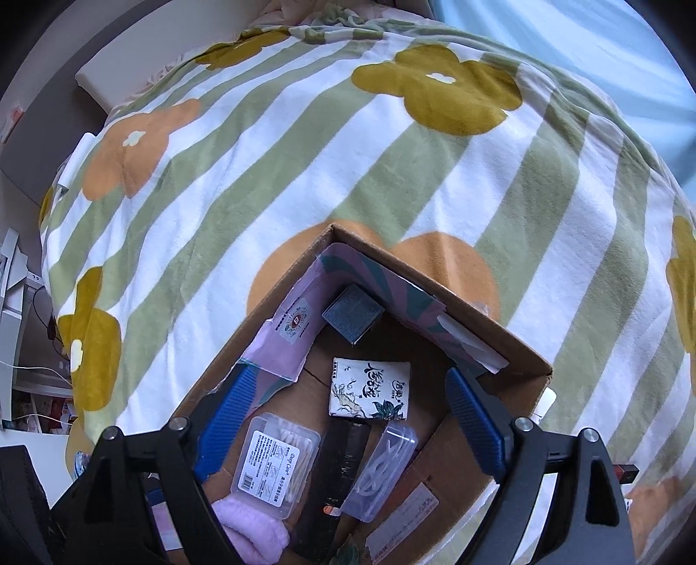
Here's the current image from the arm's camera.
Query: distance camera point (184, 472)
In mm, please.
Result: I'd say 50 millimeters.
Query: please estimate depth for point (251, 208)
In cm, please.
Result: Around 27.9 centimeters.
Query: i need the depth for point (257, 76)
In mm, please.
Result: 373 millimeters.
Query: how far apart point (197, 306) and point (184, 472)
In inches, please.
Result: It's about 9.5 inches.
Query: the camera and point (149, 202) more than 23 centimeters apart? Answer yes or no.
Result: Yes.
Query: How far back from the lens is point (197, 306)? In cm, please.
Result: It's roughly 25.5 centimeters from the lens.
